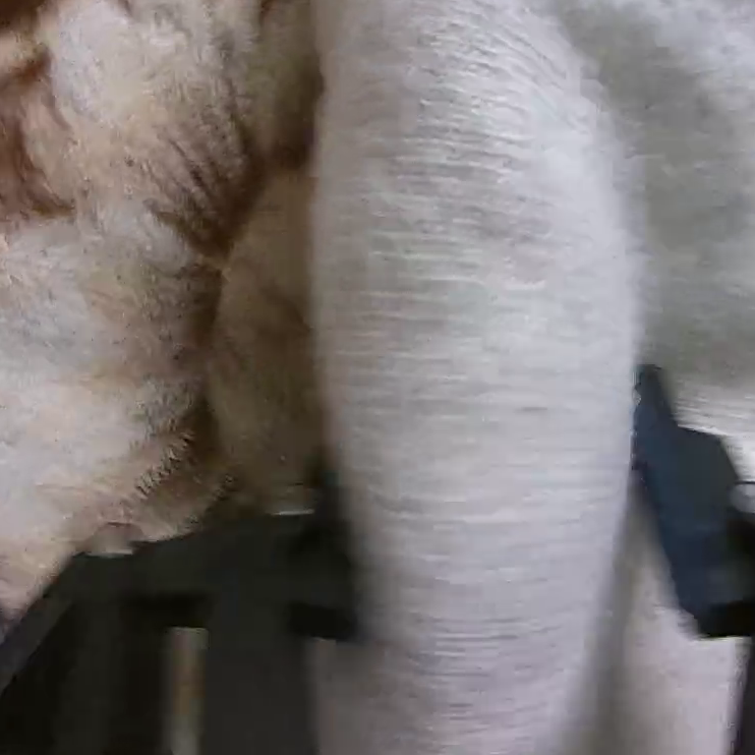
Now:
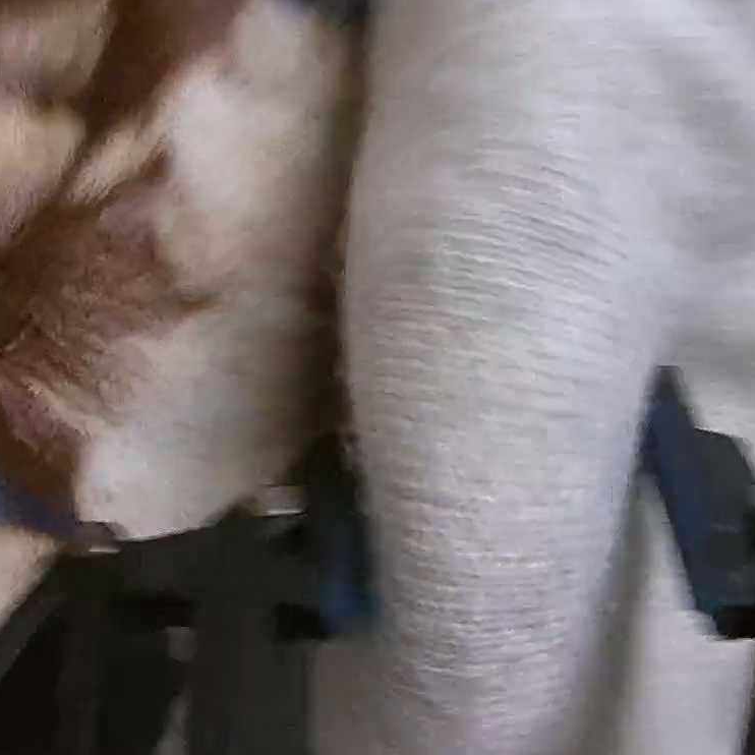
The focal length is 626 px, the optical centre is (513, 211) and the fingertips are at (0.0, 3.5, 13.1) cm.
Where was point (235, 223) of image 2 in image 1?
[99, 132]
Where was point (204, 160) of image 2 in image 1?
[79, 68]
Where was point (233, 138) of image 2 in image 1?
[111, 52]
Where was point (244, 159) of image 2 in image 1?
[119, 72]
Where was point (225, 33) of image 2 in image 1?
out of view
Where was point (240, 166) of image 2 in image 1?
[113, 78]
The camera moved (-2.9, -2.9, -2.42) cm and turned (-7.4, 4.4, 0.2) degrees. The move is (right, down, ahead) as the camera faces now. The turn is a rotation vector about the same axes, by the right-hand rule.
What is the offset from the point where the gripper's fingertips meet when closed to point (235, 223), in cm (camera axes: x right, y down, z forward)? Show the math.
Match in image 1: (99, 132)
Lens distortion: too large to triangulate
Depth ≈ 11.6 cm
Right of the camera ≈ -5.5 cm
Down from the camera ≈ 0.2 cm
From the fingertips = (right, down, depth) - fingertips = (-5.5, 0.2, 11.6) - (0.0, 3.5, 13.1) = (-5.5, -3.3, -1.5) cm
Is that point where the fingertips would close? no
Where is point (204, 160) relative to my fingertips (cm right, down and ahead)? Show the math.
Match in image 1: (79, 68)
Lens distortion: too large to triangulate
Depth ≈ 11.1 cm
Right of the camera ≈ -6.0 cm
Down from the camera ≈ -1.0 cm
From the fingertips = (right, down, depth) - fingertips = (-6.0, -1.0, 11.1) - (0.0, 3.5, 13.1) = (-6.0, -4.5, -2.0) cm
Is that point where the fingertips would close? no
